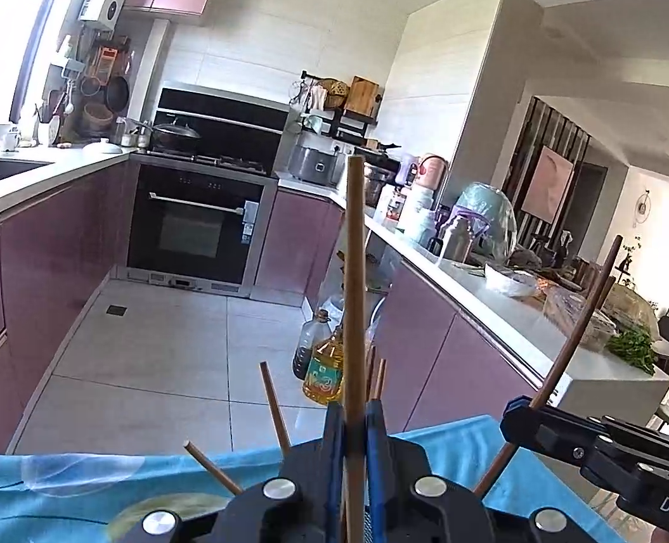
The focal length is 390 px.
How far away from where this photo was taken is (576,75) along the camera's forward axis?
2.242 metres

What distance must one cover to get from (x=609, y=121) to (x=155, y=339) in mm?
4192

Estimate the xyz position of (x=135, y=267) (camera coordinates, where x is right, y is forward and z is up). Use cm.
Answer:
(-123.6, 220.8, 5.3)

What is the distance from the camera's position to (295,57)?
250.5 cm

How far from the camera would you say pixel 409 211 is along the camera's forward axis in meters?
1.846

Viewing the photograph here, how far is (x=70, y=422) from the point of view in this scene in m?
1.089

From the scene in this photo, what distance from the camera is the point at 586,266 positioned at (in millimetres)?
2444

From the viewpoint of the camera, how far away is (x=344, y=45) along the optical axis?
2.545m

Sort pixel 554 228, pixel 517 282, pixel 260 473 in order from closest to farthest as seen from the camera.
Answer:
1. pixel 260 473
2. pixel 517 282
3. pixel 554 228

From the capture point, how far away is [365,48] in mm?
2587

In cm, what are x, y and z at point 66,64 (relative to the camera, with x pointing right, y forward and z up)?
(-147.1, 154.7, 118.8)

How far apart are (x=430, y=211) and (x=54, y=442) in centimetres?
166.8

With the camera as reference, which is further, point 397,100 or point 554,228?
point 554,228

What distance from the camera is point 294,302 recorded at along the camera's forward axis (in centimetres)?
256.7

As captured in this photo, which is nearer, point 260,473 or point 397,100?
point 260,473

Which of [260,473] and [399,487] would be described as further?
[260,473]

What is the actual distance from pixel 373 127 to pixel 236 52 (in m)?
1.156

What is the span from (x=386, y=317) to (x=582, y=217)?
12.188 ft

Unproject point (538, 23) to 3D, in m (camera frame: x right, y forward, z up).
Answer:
(1.040, 1.552, 1.353)

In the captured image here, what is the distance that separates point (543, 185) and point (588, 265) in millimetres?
1327

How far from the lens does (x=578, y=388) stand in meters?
0.634

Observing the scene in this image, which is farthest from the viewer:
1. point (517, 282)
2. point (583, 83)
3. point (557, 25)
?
point (583, 83)

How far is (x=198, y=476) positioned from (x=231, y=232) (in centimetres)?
208.1
